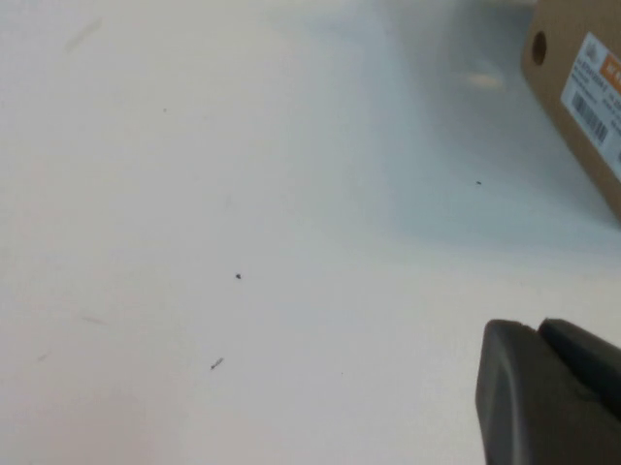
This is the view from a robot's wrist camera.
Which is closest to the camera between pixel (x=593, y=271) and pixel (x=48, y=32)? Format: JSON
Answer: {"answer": "pixel (x=593, y=271)"}
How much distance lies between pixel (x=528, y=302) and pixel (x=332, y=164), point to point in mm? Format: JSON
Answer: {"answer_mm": 139}
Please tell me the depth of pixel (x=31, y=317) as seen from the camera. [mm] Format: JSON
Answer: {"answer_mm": 252}
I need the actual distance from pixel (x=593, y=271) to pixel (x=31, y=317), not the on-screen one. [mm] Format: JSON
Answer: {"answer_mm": 274}
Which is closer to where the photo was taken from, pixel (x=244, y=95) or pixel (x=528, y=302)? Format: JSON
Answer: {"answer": "pixel (x=528, y=302)"}
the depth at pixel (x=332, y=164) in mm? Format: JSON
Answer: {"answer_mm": 359}
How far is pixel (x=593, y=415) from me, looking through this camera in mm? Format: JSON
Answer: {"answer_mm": 81}
